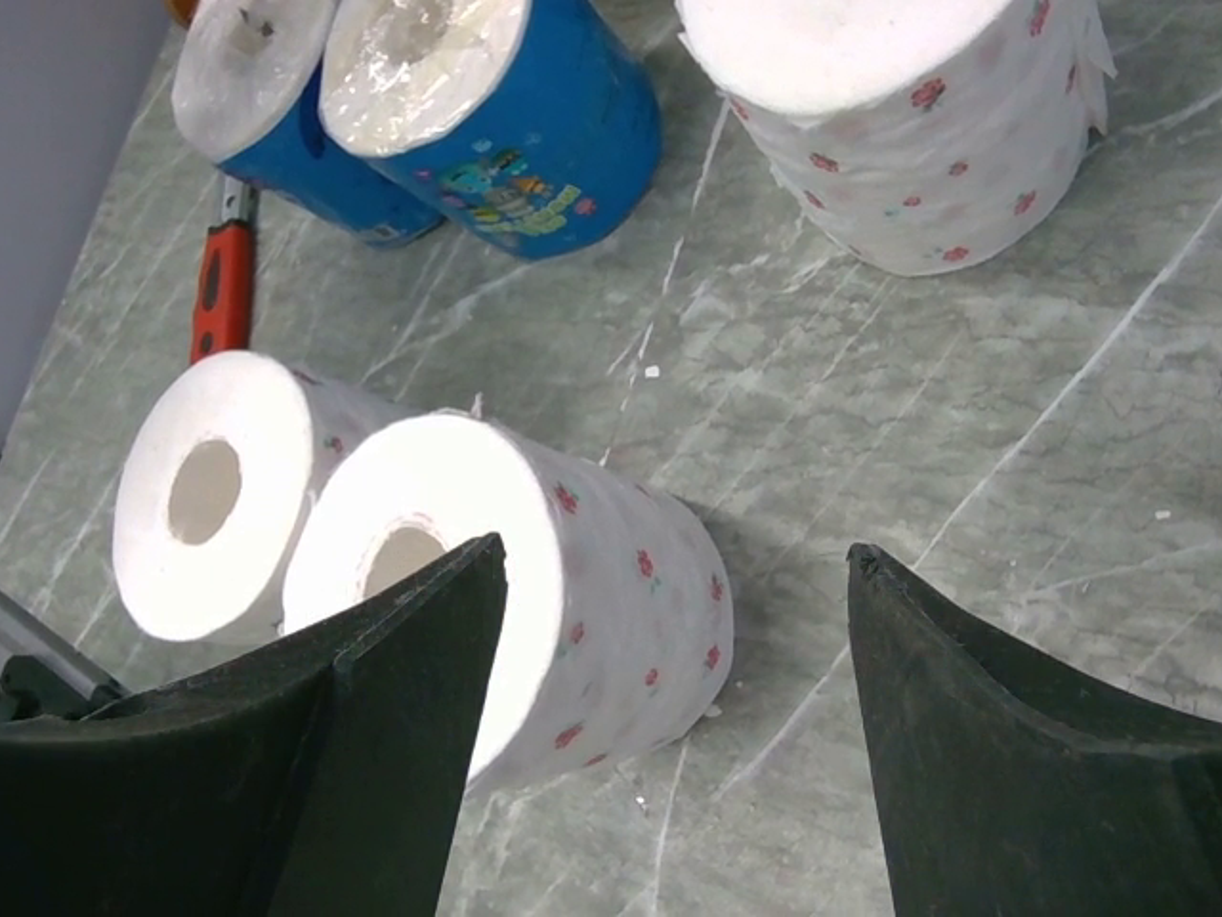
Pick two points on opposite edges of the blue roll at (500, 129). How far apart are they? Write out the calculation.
Physical span ≈ 13.9 cm
Edges: (327, 129), (659, 129)
Span in the image = 659 - 327 = 332 px
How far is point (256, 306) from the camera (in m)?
0.496
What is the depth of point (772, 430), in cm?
33.0
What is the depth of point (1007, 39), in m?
0.210
